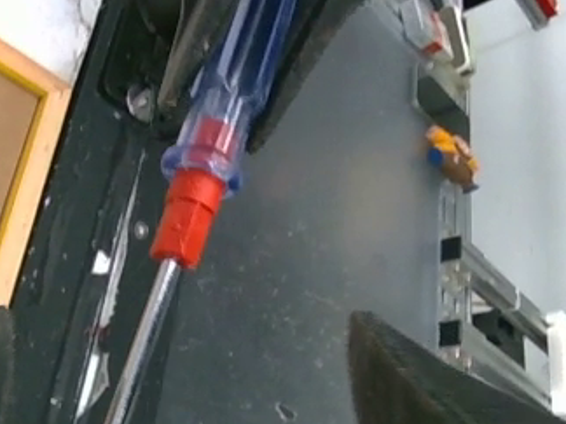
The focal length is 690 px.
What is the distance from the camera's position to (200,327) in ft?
1.648

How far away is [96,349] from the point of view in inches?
16.75

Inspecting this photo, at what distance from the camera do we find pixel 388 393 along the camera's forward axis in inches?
4.53

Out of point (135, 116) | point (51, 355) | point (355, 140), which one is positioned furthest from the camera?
point (355, 140)

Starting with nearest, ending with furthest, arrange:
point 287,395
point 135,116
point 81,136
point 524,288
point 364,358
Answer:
point 364,358
point 81,136
point 135,116
point 287,395
point 524,288

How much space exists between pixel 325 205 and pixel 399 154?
189 millimetres

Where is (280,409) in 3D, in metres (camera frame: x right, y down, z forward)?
(-0.003, 0.161, 0.554)

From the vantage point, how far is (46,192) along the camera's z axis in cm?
42.6

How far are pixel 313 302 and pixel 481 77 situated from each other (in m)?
2.455

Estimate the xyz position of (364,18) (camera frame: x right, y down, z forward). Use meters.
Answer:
(0.095, -0.231, 0.842)

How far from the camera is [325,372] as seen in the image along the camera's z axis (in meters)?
0.614

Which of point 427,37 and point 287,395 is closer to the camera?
point 287,395

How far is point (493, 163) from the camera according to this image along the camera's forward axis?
263.0cm

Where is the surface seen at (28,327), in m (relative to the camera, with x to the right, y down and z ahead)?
(-0.151, 0.069, 0.392)

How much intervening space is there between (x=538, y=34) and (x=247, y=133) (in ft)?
9.653

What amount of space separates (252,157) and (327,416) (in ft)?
0.774

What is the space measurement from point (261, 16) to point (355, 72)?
0.631 meters

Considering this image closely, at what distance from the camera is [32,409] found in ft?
1.248

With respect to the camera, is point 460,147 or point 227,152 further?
point 460,147

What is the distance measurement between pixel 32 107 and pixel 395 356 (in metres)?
0.364

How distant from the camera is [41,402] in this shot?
385 millimetres

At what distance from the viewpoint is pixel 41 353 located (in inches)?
15.52

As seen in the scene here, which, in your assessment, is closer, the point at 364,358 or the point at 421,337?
the point at 364,358
